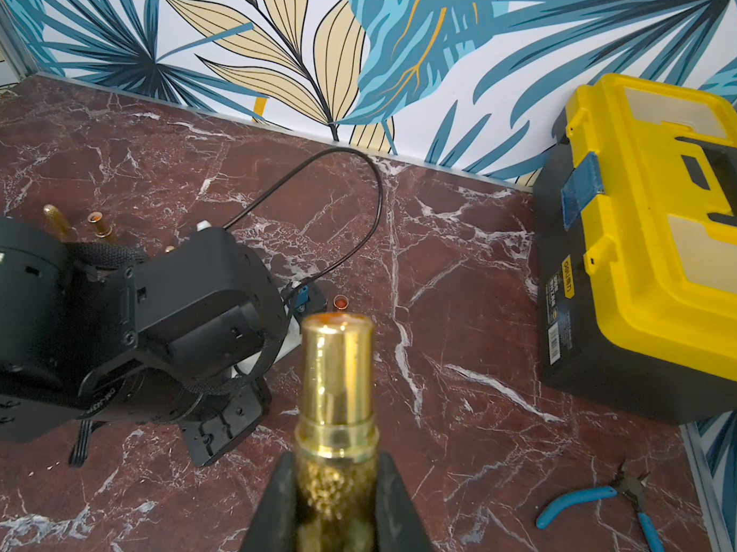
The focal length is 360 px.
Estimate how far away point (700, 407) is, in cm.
33.9
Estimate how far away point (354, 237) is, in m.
0.519
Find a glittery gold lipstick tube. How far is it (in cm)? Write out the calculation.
Pixel: (338, 438)
Endpoints: (296, 451), (376, 451)
Span in the image = 376 − 296 = 80 px
Physical span ≈ 1.7 cm
Distance = focal length × physical span ÷ span in the image = 360 × 1.7 ÷ 80 = 7.7 cm
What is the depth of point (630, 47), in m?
0.455
